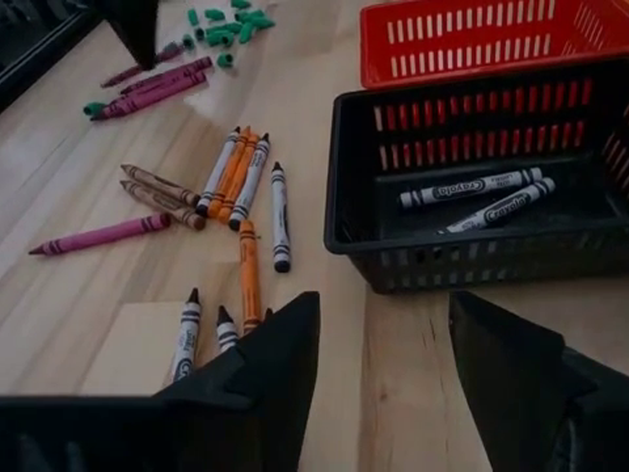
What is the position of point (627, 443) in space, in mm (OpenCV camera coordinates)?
(37, 24, 46)

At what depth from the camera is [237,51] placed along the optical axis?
442 mm

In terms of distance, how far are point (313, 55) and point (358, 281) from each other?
0.27m

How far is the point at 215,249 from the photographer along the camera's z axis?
10.03 inches

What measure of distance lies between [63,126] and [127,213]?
0.577 feet

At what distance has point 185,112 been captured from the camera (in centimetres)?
37.8

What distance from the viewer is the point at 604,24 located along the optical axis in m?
0.24

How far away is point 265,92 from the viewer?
369mm

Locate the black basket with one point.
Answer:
(364, 224)

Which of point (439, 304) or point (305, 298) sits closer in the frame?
point (305, 298)

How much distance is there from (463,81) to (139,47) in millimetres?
315

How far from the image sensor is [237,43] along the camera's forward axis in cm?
45.5

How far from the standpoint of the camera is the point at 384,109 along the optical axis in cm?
23.2

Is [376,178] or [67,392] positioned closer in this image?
[67,392]

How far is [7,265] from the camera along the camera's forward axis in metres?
0.29

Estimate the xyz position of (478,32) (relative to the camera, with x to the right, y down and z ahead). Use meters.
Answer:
(0.120, -0.148, 0.298)

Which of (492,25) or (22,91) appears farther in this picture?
(22,91)

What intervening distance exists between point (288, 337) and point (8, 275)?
0.28m
